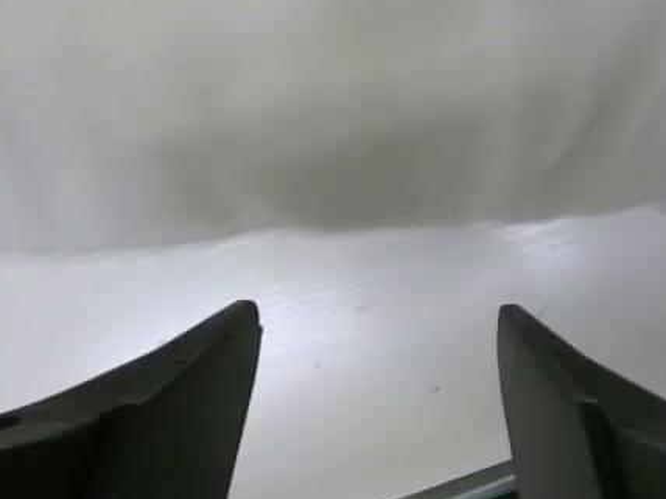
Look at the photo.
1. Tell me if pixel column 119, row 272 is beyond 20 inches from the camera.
no
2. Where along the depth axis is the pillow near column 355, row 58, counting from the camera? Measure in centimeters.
26.4 centimeters
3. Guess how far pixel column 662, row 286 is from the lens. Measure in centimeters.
30.3 centimeters
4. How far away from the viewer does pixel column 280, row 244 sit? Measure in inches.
11.5 inches
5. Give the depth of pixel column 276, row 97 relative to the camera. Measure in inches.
10.6 inches
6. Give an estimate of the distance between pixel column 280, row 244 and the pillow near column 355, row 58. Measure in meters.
0.092 meters
